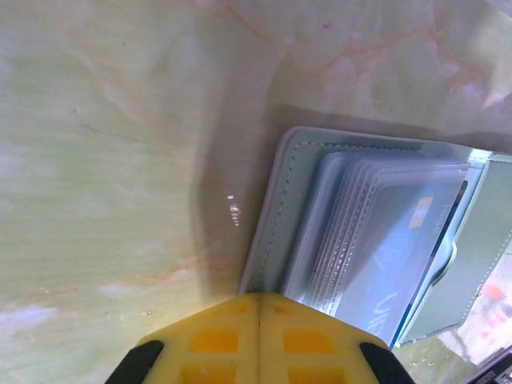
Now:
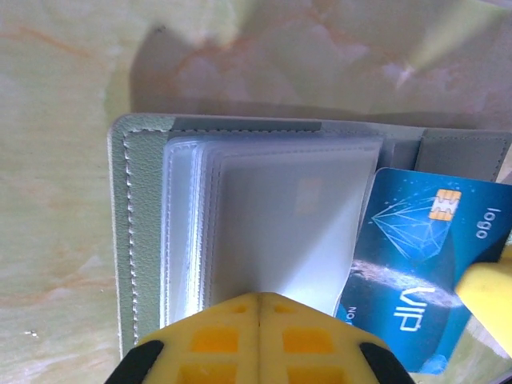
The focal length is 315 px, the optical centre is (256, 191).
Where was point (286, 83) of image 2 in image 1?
[399, 91]
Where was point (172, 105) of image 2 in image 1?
[316, 98]
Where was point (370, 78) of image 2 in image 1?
[454, 95]
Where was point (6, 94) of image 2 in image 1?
[196, 68]
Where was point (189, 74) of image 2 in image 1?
[335, 71]
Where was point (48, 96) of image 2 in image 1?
[227, 75]
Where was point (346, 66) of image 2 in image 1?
[441, 81]
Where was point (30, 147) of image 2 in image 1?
[199, 124]
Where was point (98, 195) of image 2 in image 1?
[239, 178]
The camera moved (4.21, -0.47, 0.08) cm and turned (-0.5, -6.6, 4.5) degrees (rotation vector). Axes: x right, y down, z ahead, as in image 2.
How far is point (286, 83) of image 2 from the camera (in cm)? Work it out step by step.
In image 1: (399, 91)
Lens distortion: small
Without the rotation = (399, 91) rotated by (0.5, 6.6, -4.5) degrees = (437, 69)
Parallax in x = 437 - 286 = 151 px
Pixels from centre = 437 - 256 = 181 px
Depth = (focal length * move right - pixels from centre * move ahead) / parallax = (315 * 4.21 - 181 * 0.08) / 151 = (1326.15 - 14.48) / 151 = 1311.67 / 151 = 8.7 cm
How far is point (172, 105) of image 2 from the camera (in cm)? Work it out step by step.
In image 1: (316, 98)
Lens distortion: small
Without the rotation = (316, 98) rotated by (0.5, 6.6, -4.5) degrees = (347, 86)
Parallax in x = 347 - 172 = 175 px
Pixels from centre = 347 - 256 = 91 px
Depth = (focal length * move right - pixels from centre * move ahead) / parallax = (315 * 4.21 - 91 * 0.08) / 175 = (1326.15 - 7.28) / 175 = 1318.87 / 175 = 7.5 cm
